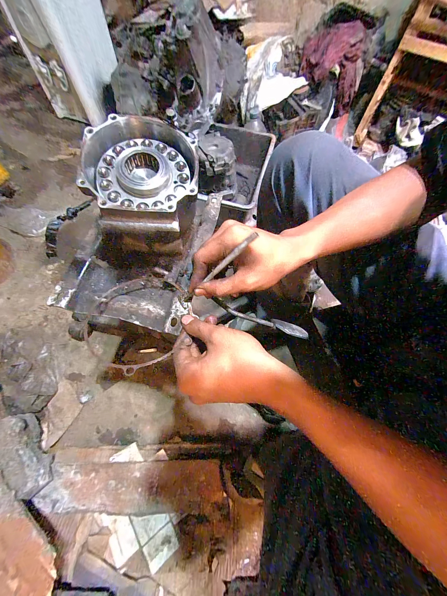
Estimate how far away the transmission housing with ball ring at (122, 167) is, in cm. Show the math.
Endpoints: (79, 166), (198, 166)
Physical size: about 13.5 cm
Size in pixels = 198 - 79 = 119 px
Focal length: about 220 px
Distance = focal length * physical size / size in pixels = 220 * 13.5 / 119 = 25.0 cm
